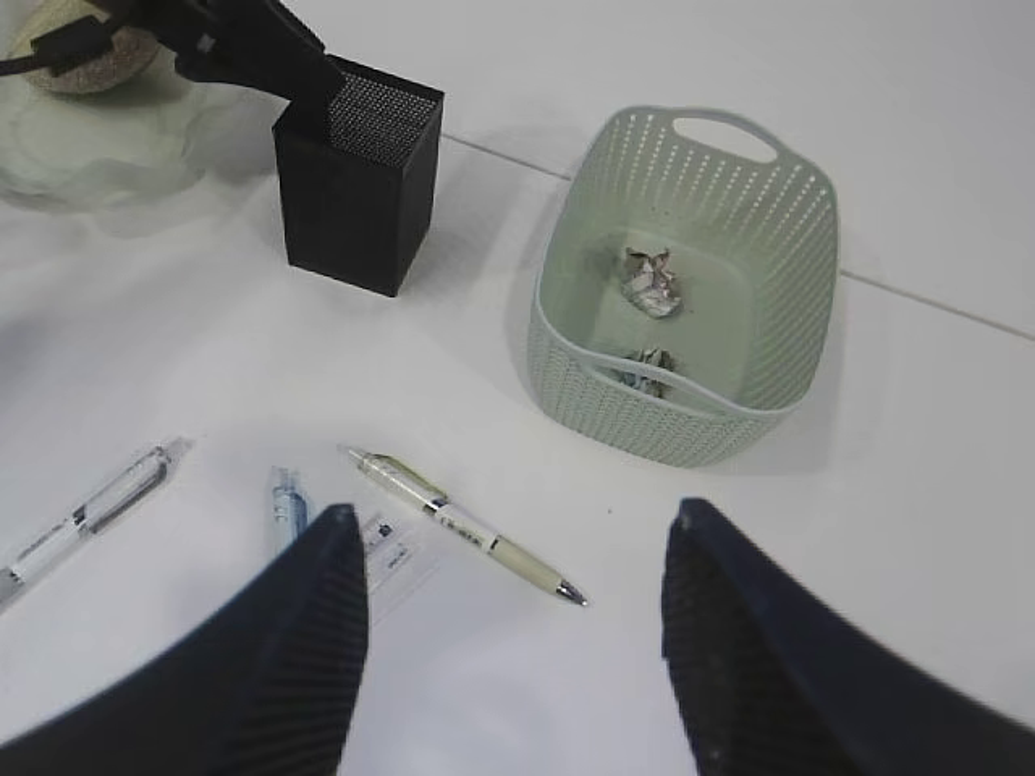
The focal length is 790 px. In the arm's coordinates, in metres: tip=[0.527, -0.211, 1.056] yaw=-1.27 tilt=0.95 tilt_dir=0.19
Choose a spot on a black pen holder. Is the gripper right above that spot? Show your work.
Black pen holder: at (358, 160)
Going straight down, the gripper lands at: (415, 716)
Gap right in the image: about -0.045 m
Gap up in the image: about 0.257 m
Image right, in the arm's axes = (cos(yaw), sin(yaw)) = (cos(-1.27), sin(-1.27)) = (0.296, -0.955)
Image up, in the arm's axes = (-sin(yaw), cos(yaw)) = (0.955, 0.296)
Move = gap right * image right + gap up * image up = -0.045 * (0.296, -0.955) + 0.257 * (0.955, 0.296) = (0.232, 0.119) m
New position = tip + move = (0.527, -0.211) + (0.232, 0.119) = (0.759, -0.092) m
Length of the move = sqrt(0.232^2 + 0.119^2) = 0.261 m
Lined up (within 0.02 m)? 0.261 >= 0.02, so no
